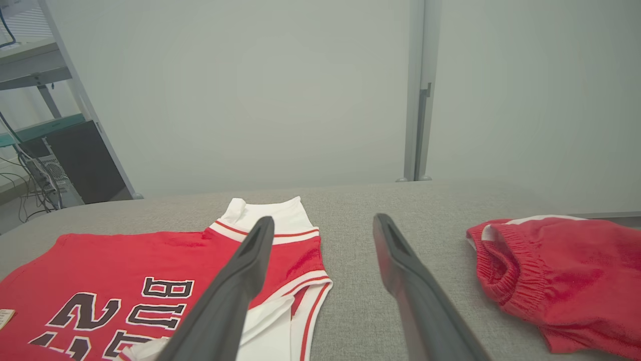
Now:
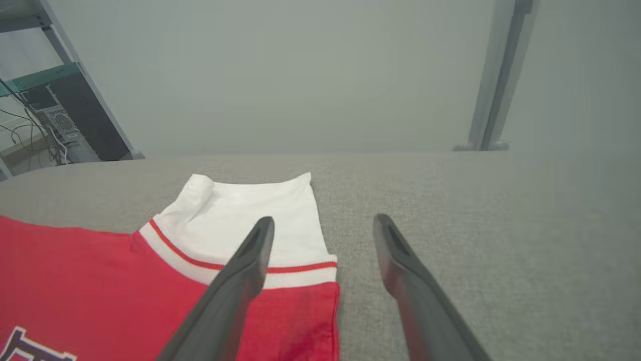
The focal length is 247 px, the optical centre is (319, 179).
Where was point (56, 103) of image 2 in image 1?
[49, 153]
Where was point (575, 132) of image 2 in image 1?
[471, 166]
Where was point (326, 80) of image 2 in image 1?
[300, 136]
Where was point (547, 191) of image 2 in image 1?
[425, 197]
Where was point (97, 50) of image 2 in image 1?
[116, 113]
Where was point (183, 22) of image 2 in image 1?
[193, 96]
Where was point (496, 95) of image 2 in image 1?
[416, 145]
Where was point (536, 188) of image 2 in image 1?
[420, 196]
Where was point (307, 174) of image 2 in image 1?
[298, 197]
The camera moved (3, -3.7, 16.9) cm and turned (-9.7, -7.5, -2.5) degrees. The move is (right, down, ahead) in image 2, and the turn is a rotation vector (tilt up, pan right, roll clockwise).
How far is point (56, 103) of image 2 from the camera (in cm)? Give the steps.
In image 1: (49, 153)
Lens distortion: too large to triangulate
Estimated depth: about 84.9 cm
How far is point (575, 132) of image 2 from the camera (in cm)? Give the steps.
In image 1: (471, 166)
Lens distortion: too large to triangulate
Estimated depth: about 46.1 cm
